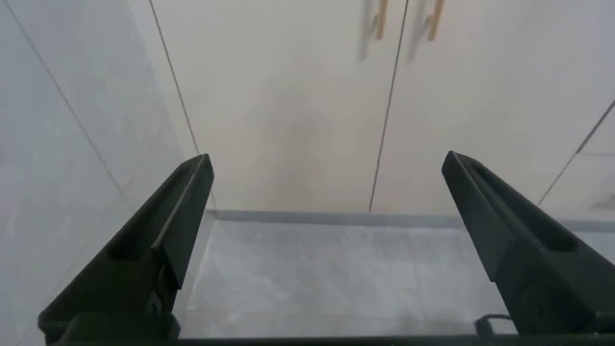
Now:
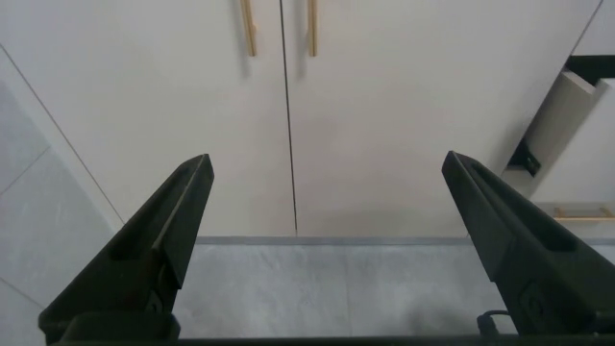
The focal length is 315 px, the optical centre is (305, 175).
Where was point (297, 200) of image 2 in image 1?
[377, 174]
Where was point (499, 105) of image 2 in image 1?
[575, 87]
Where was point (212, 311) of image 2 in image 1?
[290, 277]
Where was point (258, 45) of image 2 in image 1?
[385, 29]
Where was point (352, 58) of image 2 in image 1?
[458, 42]
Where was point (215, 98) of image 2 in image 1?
[331, 75]
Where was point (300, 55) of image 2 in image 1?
[415, 38]
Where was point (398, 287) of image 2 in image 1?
[456, 259]
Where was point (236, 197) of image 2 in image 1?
[323, 170]
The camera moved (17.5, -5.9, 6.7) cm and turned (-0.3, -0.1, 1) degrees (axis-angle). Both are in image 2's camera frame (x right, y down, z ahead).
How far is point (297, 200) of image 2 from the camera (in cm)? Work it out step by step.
Same point in image 1: (377, 174)
Lens distortion: small
With the camera's turn undone = (377, 174) rotated by (0.3, 0.1, -1) degrees = (378, 171)
Shift in x = 378 - 297 = 81 px
Pixels from centre = 378 - 305 = 73 px
Depth = (focal length * move right - pixels from centre * move ahead) / shift = (315 * 17.5 - 73 * 6.7) / 81 = (5512.5 - 489.1) / 81 = 5023.4 / 81 = 62.0 cm
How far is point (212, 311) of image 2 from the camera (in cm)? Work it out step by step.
Same point in image 1: (290, 277)
Lens distortion: small
With the camera's turn undone = (290, 277) rotated by (0.3, 0.1, -1) degrees = (292, 275)
Shift in x = 292 - 212 = 80 px
Pixels from centre = 292 - 305 = -13 px
Depth = (focal length * move right - pixels from centre * move ahead) / shift = (315 * 17.5 - (-13) * 6.7) / 80 = (5512.5 - (-87.1)) / 80 = 5599.6 / 80 = 70.0 cm
